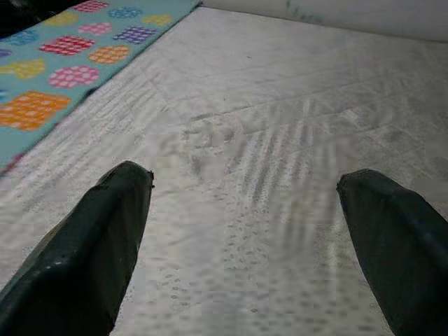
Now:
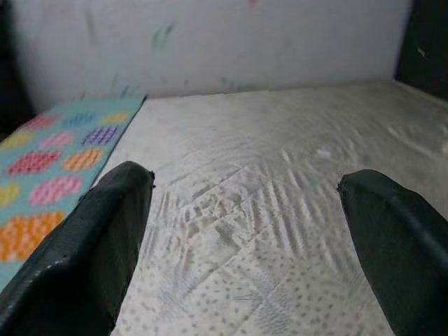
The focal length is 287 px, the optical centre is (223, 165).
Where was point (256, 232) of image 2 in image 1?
[228, 171]
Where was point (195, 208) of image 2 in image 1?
[185, 130]
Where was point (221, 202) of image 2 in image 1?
[212, 133]
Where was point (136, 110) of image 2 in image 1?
[182, 16]
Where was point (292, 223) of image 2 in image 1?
[269, 176]
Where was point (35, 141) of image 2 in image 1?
[77, 25]
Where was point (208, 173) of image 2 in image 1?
[216, 101]
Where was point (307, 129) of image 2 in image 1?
[349, 84]
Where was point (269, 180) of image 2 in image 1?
[273, 126]
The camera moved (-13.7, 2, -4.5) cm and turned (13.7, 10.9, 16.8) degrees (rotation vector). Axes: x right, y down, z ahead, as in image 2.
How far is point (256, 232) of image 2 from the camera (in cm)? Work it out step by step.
Same point in image 1: (228, 171)
Lens distortion: small
Without the rotation = (228, 171) rotated by (-13.7, -10.9, -16.8) degrees = (185, 248)
Parallax in x = 185 − 256 = -71 px
Pixels from centre = 185 − 223 = -38 px
Depth = (focal length × move right − pixels from centre × move ahead) ÷ parallax = (287 × (-13.7) − (-38) × (-4.5)) ÷ (-71) = (-3931.9 − 171) ÷ (-71) = -4102.9 ÷ (-71) = 57.8 cm
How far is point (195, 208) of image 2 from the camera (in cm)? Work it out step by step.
Same point in image 1: (185, 130)
Lens distortion: small
Without the rotation = (185, 130) rotated by (-13.7, -10.9, -16.8) degrees = (129, 220)
Parallax in x = 129 − 195 = -66 px
Pixels from centre = 129 − 223 = -94 px
Depth = (focal length × move right − pixels from centre × move ahead) ÷ parallax = (287 × (-13.7) − (-94) × (-4.5)) ÷ (-66) = (-3931.9 − 423) ÷ (-66) = -4354.9 ÷ (-66) = 66.0 cm
